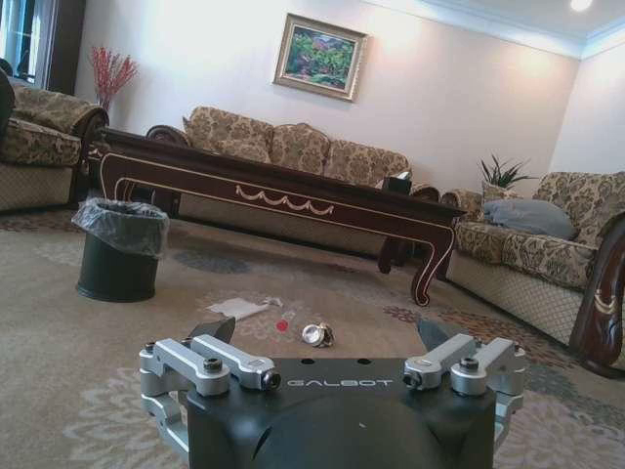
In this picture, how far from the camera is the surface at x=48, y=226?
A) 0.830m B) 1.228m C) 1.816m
C
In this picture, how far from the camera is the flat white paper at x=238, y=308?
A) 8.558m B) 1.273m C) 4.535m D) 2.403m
B
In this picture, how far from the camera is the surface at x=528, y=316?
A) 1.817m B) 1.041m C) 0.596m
A
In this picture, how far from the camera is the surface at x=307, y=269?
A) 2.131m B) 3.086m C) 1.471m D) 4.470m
A
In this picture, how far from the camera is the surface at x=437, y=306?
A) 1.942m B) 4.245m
A
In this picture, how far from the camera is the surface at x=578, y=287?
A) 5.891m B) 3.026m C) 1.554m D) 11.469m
C
